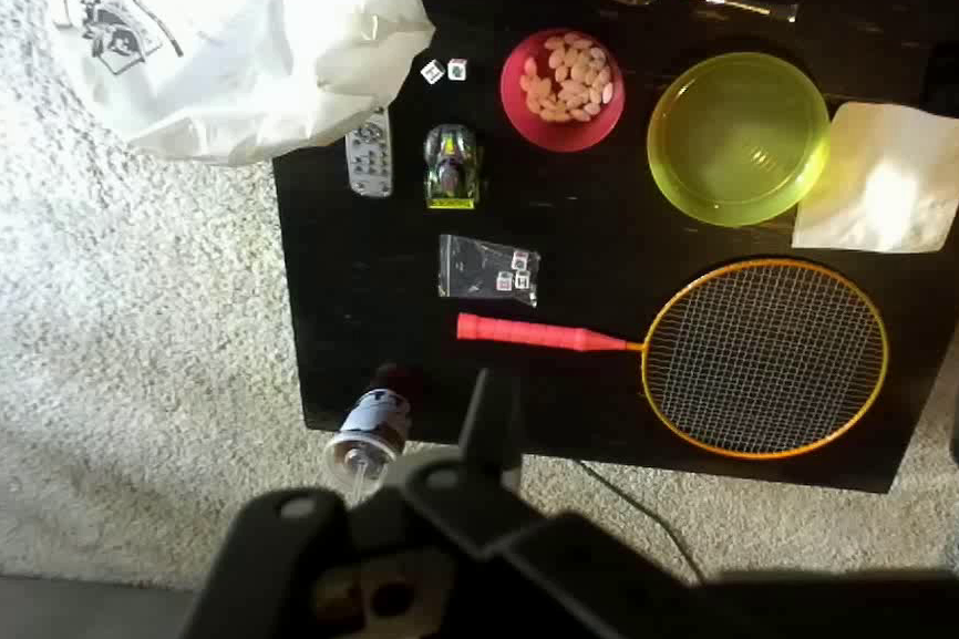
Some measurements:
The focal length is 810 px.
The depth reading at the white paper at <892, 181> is 86.6 centimetres.
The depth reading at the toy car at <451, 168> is 84.9 centimetres.
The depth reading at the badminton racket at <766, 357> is 100.3 centimetres.
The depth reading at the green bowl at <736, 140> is 84.9 centimetres.
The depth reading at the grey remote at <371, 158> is 86.7 centimetres.
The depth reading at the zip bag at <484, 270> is 94.8 centimetres.
